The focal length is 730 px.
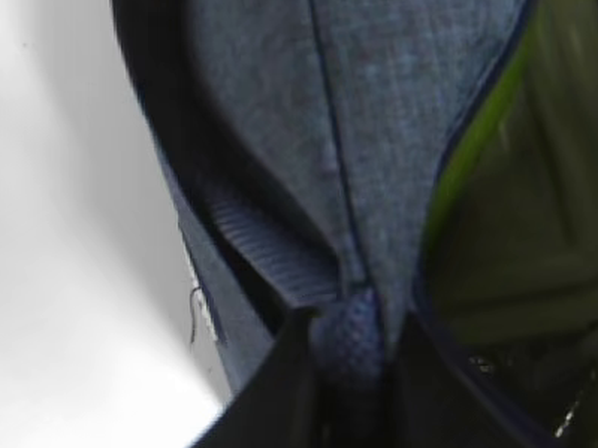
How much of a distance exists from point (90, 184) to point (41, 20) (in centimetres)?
7.0

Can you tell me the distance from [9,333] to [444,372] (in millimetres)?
227

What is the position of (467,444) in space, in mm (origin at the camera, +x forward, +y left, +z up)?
(81, -18, -23)

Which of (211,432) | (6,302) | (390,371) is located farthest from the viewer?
(6,302)

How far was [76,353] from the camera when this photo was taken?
289 mm

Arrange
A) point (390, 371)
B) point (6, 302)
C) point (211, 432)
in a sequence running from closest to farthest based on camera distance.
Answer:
1. point (211, 432)
2. point (390, 371)
3. point (6, 302)

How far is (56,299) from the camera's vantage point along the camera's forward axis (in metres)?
0.289

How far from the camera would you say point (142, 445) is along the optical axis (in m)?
0.292

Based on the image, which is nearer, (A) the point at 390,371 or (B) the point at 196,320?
(A) the point at 390,371

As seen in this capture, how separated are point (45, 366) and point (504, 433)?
236 mm

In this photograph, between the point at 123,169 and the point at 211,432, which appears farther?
the point at 123,169

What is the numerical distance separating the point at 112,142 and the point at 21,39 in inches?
2.13

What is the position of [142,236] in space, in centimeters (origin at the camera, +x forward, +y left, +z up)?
(29.9, 6.2, -0.5)

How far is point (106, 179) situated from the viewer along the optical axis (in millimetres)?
298

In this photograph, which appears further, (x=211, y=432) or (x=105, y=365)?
(x=105, y=365)

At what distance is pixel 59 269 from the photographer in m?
0.290

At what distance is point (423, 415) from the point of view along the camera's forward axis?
8.7 cm

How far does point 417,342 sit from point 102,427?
21.3cm

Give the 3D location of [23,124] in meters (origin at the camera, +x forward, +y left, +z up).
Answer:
(0.292, 0.107, 0.039)

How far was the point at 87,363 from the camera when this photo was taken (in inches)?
11.41

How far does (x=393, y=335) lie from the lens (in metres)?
0.106

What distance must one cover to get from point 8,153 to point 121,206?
4.7cm

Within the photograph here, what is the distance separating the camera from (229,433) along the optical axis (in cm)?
8.2
